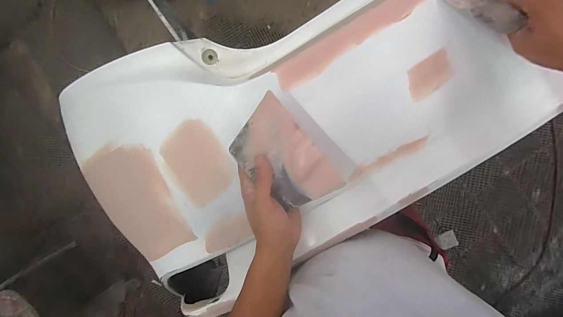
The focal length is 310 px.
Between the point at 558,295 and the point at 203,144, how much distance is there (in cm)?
191.5

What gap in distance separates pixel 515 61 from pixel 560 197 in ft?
4.821

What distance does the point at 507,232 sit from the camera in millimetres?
1469

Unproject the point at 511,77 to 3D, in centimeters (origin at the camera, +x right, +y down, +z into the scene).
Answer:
(32.8, -11.6, 43.8)

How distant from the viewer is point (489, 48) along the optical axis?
42.1 cm

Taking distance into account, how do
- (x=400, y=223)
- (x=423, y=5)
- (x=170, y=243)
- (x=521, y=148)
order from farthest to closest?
(x=521, y=148) → (x=400, y=223) → (x=170, y=243) → (x=423, y=5)

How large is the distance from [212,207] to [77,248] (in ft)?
4.392

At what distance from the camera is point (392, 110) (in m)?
0.437

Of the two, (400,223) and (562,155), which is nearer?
(400,223)

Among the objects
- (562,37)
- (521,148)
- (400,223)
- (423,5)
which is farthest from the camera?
(521,148)

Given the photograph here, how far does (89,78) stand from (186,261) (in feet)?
1.181

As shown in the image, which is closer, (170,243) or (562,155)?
(170,243)

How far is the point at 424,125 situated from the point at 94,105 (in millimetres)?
555

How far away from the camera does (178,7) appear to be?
4.838 ft

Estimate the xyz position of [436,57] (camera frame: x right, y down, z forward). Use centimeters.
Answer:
(20.9, -13.7, 41.6)

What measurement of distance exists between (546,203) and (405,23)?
5.178 ft

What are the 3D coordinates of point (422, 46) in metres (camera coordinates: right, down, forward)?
(0.189, -0.150, 0.413)

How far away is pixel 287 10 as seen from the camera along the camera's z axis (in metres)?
1.469

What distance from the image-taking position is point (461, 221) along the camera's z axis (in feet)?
4.836

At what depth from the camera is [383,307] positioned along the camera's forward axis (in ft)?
1.070

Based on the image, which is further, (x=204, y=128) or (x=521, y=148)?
(x=521, y=148)

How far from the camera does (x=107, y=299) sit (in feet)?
4.826

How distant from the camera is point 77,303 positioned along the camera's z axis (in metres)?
1.484
